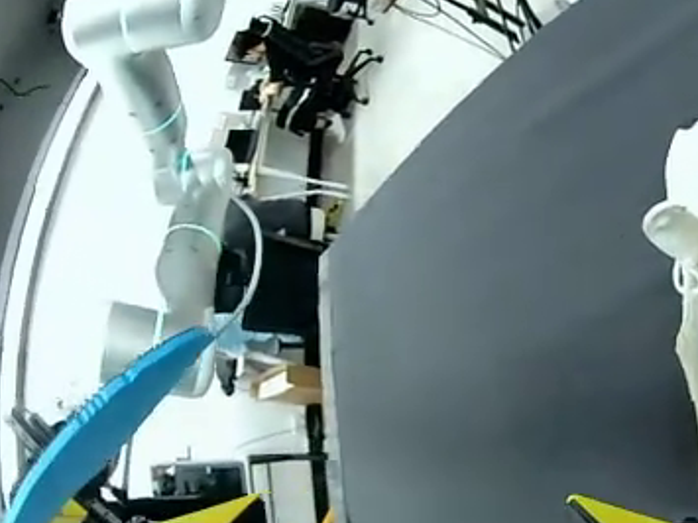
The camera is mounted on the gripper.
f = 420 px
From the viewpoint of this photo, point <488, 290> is 0.48 m away.
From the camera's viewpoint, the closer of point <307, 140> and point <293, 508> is point <293, 508>.
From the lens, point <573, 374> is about 0.34 m away.
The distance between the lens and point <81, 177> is 3.12 m.
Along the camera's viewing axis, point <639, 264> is 0.29 m out.
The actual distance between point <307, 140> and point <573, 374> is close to 3.98 m.
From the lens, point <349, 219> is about 3.10 m away.
